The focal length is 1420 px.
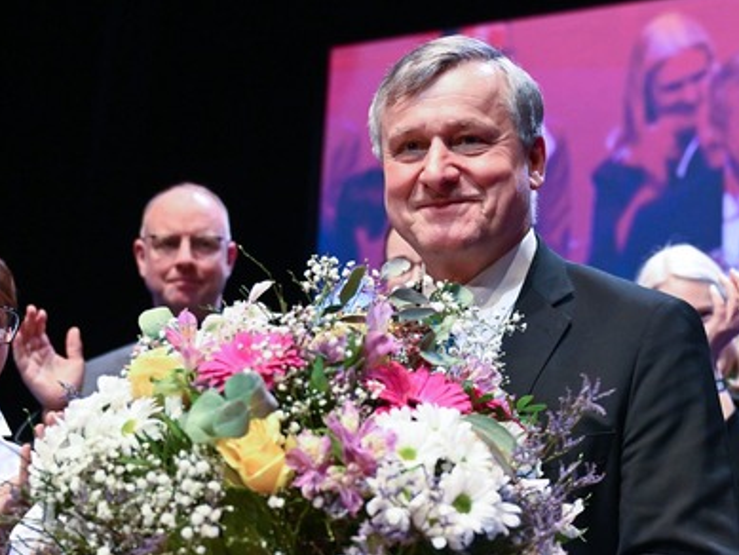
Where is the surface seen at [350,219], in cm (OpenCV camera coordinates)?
(-8, -25, 624)

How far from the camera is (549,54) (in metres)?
5.91

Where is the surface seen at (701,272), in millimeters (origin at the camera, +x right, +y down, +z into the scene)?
(942, -14, 3973)

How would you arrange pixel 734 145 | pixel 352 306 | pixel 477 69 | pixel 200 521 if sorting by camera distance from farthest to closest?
pixel 734 145
pixel 477 69
pixel 352 306
pixel 200 521

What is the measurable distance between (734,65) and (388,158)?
347cm

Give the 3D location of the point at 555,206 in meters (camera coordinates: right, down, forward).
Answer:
(0.75, -0.29, 5.66)

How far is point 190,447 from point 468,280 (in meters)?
0.68

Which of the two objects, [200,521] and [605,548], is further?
[605,548]

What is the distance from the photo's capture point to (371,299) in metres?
1.86

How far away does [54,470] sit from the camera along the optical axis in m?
1.72

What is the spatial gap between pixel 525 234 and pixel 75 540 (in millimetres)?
901

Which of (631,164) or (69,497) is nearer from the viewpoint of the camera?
(69,497)

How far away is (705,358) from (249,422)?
0.82 metres

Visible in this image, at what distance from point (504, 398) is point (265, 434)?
1.09ft

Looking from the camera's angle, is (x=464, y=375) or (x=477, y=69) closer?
(x=464, y=375)

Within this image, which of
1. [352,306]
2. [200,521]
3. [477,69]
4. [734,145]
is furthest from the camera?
[734,145]

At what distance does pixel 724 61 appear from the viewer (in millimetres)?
5379

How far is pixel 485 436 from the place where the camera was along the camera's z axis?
1616mm

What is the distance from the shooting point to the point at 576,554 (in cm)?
200

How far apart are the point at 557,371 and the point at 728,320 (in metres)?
1.88

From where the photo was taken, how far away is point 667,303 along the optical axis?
6.95 ft

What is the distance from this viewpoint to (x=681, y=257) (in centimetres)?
405

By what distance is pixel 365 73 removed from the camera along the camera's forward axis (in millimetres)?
6492
